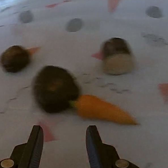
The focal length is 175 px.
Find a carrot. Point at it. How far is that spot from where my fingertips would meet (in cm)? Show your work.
Where the fingertips would meet: at (65, 131), depth: about 12.9 cm
Carrot: at (103, 111), depth: about 15.1 cm
Forward = object depth - fingertip depth = 15.1 - 12.9 = 2.2 cm
Right of the fingertips: about 3.4 cm
Down from the fingertips: about -1.1 cm
Straight-line distance = sqrt(forward^2 + right^2 + down^2) = sqrt(2.2^2 + 3.4^2 + (-1.1)^2) = 4.2 cm
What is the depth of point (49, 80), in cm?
17.3
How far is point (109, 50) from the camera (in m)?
0.177
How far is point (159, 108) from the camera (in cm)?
15.0
